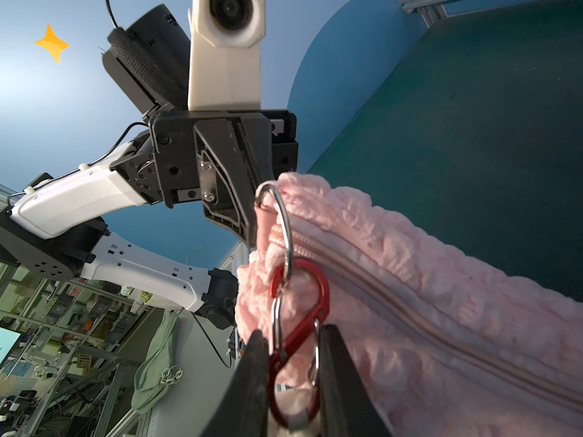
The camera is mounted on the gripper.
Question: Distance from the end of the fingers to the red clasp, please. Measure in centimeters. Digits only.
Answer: 3.3

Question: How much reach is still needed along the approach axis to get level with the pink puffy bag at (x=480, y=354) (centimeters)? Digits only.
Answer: 0.9

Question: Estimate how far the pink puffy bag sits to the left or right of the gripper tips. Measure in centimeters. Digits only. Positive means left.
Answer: -8.8

